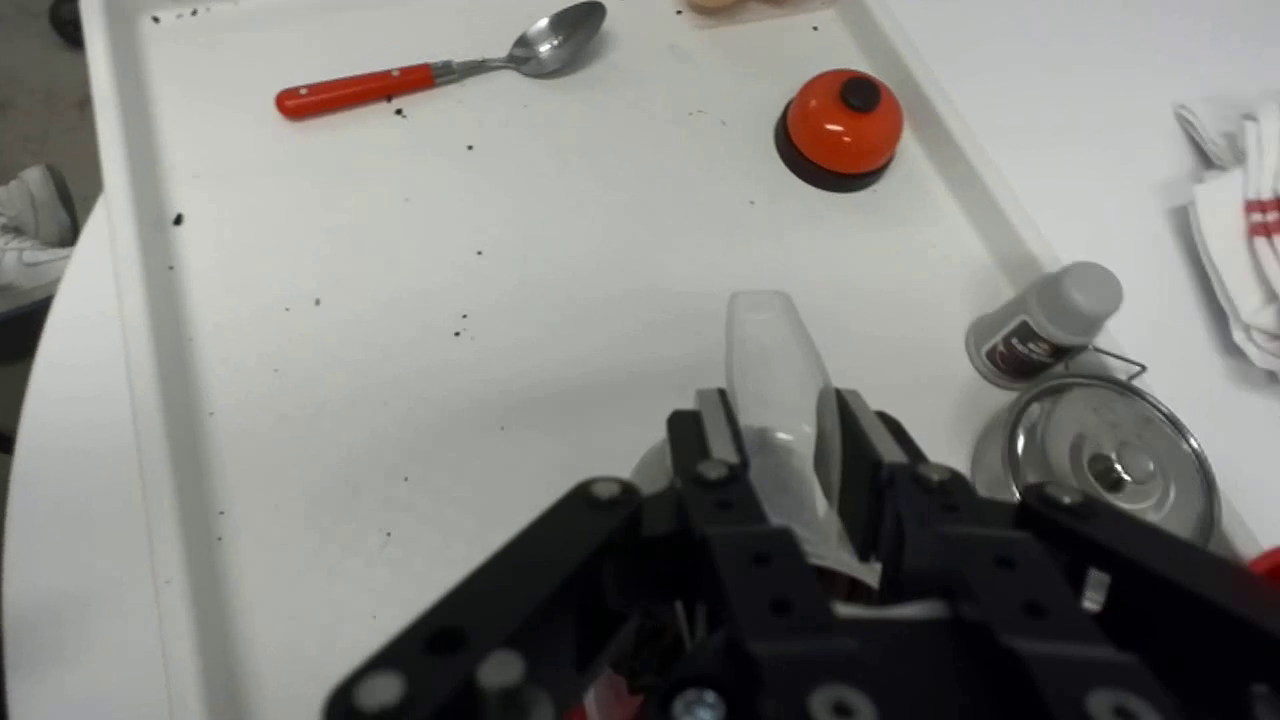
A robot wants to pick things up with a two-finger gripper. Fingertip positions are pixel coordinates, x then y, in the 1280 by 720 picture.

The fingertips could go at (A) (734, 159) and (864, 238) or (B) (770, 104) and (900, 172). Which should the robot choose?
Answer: B

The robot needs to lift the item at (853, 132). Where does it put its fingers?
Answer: [[765, 105], [905, 171]]

